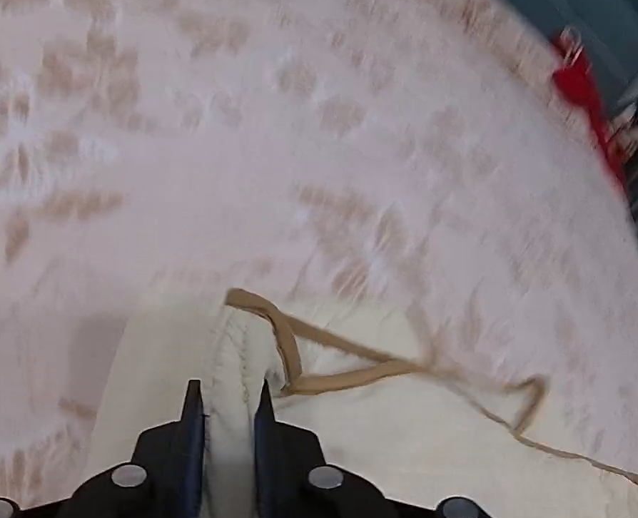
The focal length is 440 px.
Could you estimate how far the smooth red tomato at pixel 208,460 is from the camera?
There isn't a smooth red tomato in this view.
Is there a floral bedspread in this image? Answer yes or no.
Yes
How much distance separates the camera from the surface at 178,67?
Roughly 0.348 meters
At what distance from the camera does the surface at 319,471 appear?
Roughly 0.080 meters
